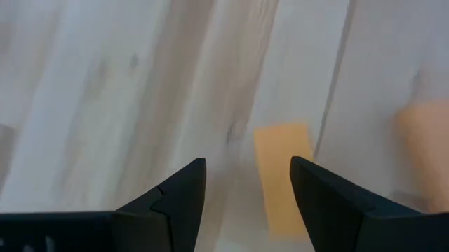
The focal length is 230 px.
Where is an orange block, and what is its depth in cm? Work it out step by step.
Position in the image: (281, 178)
Opposite edges: (281, 124), (292, 238)
Size in the image = sqrt((292 - 281)^2 + (238 - 124)^2) = 115 px
Actual size: about 6.9 cm
Distance from the camera = focal length * actual size / size in the image = 230 * 6.9 / 115 = 13.8 cm
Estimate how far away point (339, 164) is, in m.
0.134
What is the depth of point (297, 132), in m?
0.142
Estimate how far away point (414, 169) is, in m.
0.125
